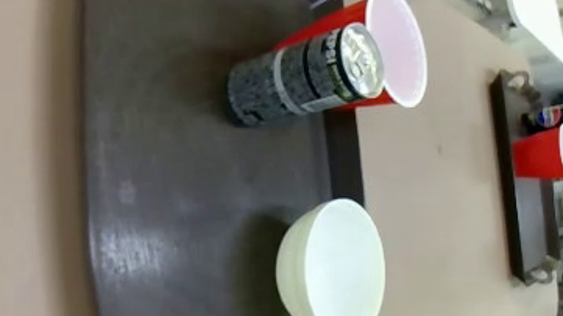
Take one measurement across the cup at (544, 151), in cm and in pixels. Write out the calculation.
Actual size ≈ 8.6 cm
Endpoints: (544, 131), (544, 178)
Apparent size = 178 − 131 = 47 px
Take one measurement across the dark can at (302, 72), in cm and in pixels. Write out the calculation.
Actual size ≈ 4.9 cm
Endpoints: (295, 44), (313, 111)
Apparent size = √((313 − 295)² + (111 − 44)²) = 69 px
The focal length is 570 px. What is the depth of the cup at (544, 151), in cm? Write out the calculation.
Depth = focal length × actual size / apparent size = 570 × 8.6 / 47 = 104.3 cm
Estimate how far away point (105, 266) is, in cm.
31.4
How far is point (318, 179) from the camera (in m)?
0.51
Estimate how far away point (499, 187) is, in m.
0.96
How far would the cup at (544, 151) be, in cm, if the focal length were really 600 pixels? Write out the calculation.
Depth = focal length × actual size / apparent size = 600 × 8.6 / 47 = 109.8 cm
